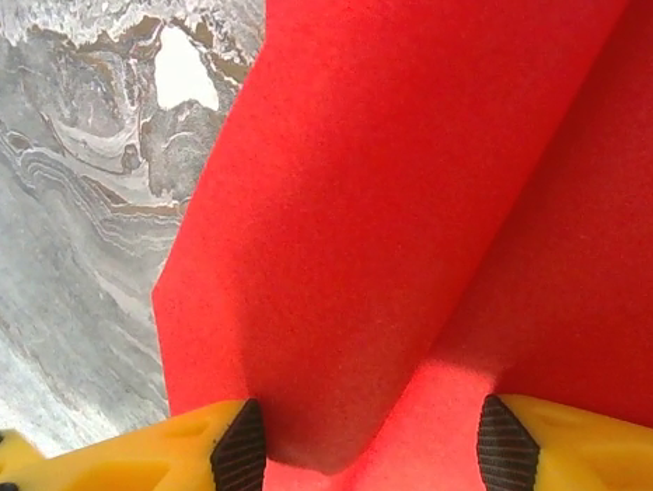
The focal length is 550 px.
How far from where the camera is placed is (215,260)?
0.10 metres

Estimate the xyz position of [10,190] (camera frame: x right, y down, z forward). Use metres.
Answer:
(-0.112, -0.020, 0.201)

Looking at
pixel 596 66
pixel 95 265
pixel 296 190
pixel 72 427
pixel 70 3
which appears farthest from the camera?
pixel 72 427

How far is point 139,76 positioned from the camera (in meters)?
0.13

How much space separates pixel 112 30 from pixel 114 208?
4.9 centimetres

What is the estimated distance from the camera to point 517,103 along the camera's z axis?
0.07 m

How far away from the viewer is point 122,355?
18.3 cm

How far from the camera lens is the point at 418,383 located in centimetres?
9.9

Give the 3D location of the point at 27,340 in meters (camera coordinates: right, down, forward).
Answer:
(-0.125, 0.039, 0.241)

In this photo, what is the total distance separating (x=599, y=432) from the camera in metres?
0.07

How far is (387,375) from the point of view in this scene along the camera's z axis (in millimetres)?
98

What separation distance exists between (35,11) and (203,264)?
0.10 m

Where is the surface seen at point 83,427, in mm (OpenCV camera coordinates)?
(-97, 72, 229)

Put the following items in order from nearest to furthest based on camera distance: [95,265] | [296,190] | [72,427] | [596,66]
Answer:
1. [596,66]
2. [296,190]
3. [95,265]
4. [72,427]

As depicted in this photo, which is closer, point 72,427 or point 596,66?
point 596,66

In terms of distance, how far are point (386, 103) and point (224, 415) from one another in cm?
5.3

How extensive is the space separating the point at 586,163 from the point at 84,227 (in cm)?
14.8

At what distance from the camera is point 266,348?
0.330 ft

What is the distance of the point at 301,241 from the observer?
0.09 m

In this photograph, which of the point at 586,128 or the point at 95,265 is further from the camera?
the point at 95,265

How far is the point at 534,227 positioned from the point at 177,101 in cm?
8.3

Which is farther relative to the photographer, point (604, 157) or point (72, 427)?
point (72, 427)
